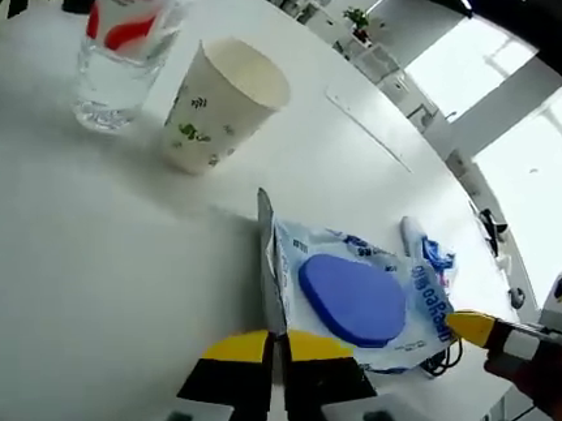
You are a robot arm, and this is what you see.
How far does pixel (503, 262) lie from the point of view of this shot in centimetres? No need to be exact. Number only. 126
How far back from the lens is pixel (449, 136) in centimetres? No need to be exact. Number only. 152
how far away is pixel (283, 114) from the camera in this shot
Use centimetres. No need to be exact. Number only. 33
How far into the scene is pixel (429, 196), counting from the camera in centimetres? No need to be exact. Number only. 62
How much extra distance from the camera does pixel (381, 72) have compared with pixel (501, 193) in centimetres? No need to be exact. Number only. 70
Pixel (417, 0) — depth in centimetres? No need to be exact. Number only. 423
